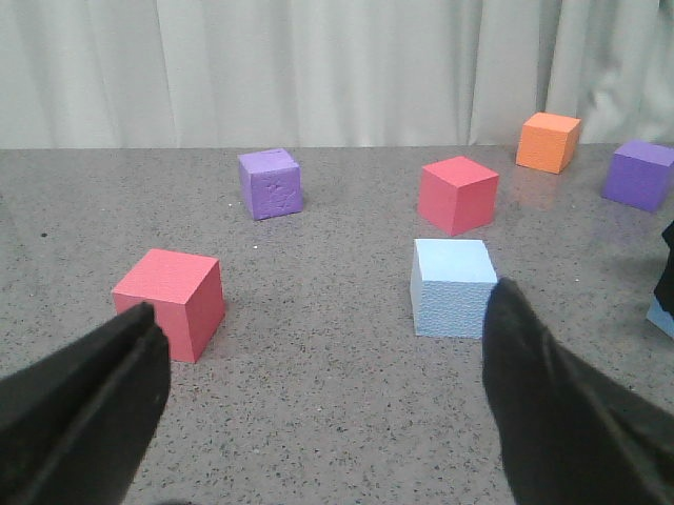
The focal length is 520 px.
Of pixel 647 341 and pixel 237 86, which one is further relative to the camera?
pixel 237 86

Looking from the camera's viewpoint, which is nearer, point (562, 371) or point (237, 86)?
point (562, 371)

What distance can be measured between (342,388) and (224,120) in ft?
1.654

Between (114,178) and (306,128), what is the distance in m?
0.279

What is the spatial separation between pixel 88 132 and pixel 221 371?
1.748 feet

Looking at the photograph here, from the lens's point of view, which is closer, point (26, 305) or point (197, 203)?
point (26, 305)

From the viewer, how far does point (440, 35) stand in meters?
0.713

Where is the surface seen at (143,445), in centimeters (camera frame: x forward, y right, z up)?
(9.5, -3.5, -3.9)

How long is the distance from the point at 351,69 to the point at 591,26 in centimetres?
33.9

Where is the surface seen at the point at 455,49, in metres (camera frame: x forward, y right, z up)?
(0.724, 0.164, 0.250)

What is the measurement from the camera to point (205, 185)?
678 millimetres

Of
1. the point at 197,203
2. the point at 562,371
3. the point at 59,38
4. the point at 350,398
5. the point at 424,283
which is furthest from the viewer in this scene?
the point at 59,38

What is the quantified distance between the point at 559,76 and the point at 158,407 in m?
0.771

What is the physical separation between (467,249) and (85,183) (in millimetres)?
508

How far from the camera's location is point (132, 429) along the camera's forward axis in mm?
90

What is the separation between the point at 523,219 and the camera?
60.2cm

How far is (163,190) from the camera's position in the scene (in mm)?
663

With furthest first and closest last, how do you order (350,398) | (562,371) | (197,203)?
(197,203) → (350,398) → (562,371)

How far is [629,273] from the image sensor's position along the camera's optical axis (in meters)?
0.511

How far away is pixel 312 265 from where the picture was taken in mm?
522

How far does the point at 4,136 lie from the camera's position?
2.550 ft

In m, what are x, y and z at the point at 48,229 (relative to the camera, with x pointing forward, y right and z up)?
(0.582, -0.323, -0.001)

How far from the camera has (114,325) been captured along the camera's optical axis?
0.089 m
